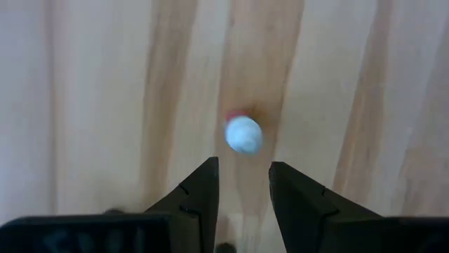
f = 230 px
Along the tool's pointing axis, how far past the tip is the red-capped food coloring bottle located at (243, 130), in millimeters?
18 mm
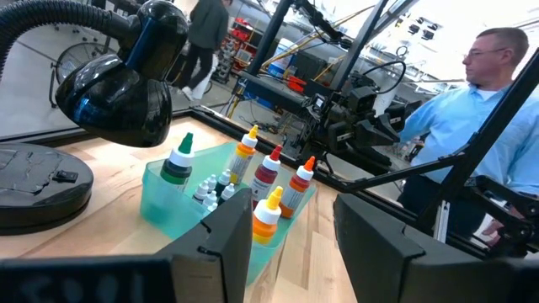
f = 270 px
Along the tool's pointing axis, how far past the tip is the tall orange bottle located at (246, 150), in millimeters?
375 mm
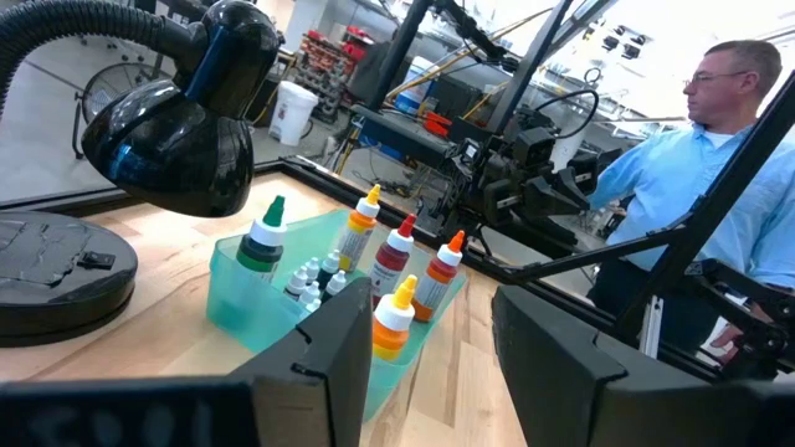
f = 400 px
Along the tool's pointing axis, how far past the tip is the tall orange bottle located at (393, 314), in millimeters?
163 mm
